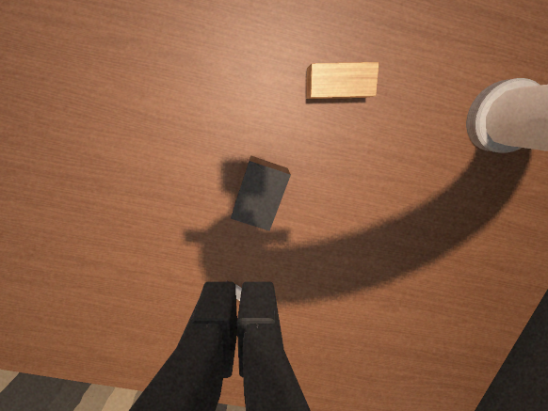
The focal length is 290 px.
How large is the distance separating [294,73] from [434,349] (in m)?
0.500

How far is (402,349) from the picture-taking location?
49.7 cm

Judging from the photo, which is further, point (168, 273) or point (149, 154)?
point (168, 273)

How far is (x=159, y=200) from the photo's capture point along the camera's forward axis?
1.308 ft

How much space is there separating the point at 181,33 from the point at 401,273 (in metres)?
0.451

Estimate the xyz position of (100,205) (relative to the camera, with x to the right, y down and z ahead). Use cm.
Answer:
(-24.5, 0.0, 39.7)

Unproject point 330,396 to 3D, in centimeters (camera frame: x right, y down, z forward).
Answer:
(10.1, 34.5, 52.4)

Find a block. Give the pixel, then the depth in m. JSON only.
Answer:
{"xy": [260, 193], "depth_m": 0.354}

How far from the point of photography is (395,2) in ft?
1.108

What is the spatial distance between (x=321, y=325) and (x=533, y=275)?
1.112 ft

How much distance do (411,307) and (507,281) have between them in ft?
0.499

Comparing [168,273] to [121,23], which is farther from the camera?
[168,273]

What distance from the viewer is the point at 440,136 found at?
38.8 centimetres

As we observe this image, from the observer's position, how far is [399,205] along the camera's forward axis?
0.416 m

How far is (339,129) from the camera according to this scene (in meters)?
0.379

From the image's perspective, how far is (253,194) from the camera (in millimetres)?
354

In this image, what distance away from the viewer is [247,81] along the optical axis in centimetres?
35.6
